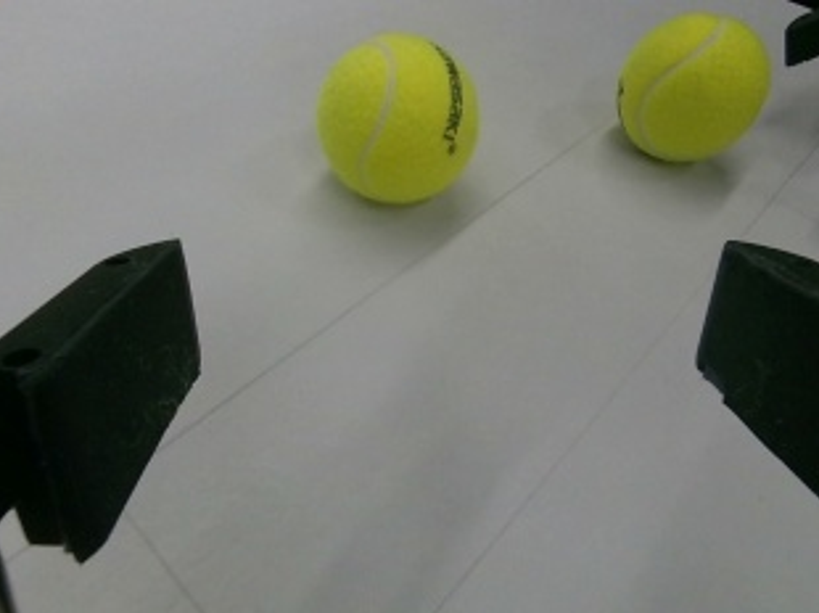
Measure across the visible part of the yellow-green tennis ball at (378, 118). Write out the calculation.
Physical size ≈ 6.2 cm
Edges: (318, 118), (476, 118)
Size in pixels = 476 − 318 = 158 px
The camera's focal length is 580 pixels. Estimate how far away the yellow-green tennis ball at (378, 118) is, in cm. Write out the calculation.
Depth = focal length × physical size ÷ size in pixels = 580 × 6.2 ÷ 158 = 22.8 cm
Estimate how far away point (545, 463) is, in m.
0.188
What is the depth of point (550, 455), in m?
0.190
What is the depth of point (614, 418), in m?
0.201
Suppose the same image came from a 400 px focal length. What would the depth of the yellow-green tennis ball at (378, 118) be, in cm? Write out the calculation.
Depth = focal length × physical size ÷ size in pixels = 400 × 6.2 ÷ 158 = 15.7 cm
